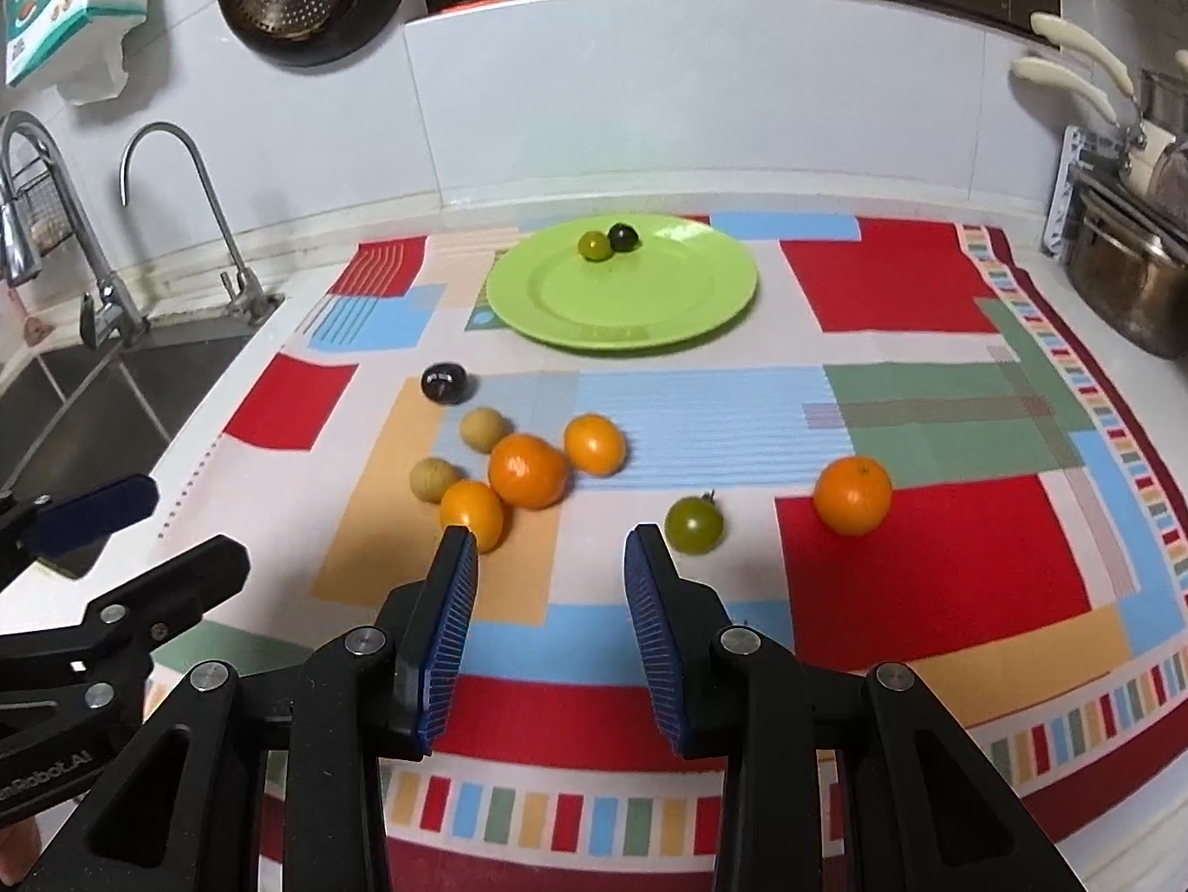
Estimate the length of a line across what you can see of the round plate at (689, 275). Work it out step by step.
Actual size ≈ 21.7 cm
Edge pixels: (486, 283), (756, 283)
Size in the image = 756 − 486 = 270 px
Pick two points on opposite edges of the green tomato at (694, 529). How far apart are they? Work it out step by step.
Actual size ≈ 2.7 cm
Edge pixels: (688, 497), (699, 554)
Size in the image = √((699 − 688)² + (554 − 497)²) = 58 px
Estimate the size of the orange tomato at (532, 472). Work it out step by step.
Actual size ≈ 4.1 cm
Edge pixels: (488, 462), (566, 481)
Size in the image = √((566 − 488)² + (481 − 462)²) = 80 px
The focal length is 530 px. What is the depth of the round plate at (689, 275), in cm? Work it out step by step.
Depth = focal length × actual size ÷ size in the image = 530 × 21.7 ÷ 270 = 42.6 cm
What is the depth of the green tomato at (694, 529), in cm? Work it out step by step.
Depth = focal length × actual size ÷ size in the image = 530 × 2.7 ÷ 58 = 24.7 cm
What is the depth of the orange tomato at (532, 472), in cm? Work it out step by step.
Depth = focal length × actual size ÷ size in the image = 530 × 4.1 ÷ 80 = 27.2 cm
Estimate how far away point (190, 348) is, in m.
0.537
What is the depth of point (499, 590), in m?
0.244
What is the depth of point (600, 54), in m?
0.416
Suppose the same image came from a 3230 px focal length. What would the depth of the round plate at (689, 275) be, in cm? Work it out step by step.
Depth = focal length × actual size ÷ size in the image = 3230 × 21.7 ÷ 270 = 259.6 cm
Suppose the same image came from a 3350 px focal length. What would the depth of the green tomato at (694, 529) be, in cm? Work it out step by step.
Depth = focal length × actual size ÷ size in the image = 3350 × 2.7 ÷ 58 = 155.9 cm
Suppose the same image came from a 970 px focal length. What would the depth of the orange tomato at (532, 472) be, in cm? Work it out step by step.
Depth = focal length × actual size ÷ size in the image = 970 × 4.1 ÷ 80 = 49.7 cm
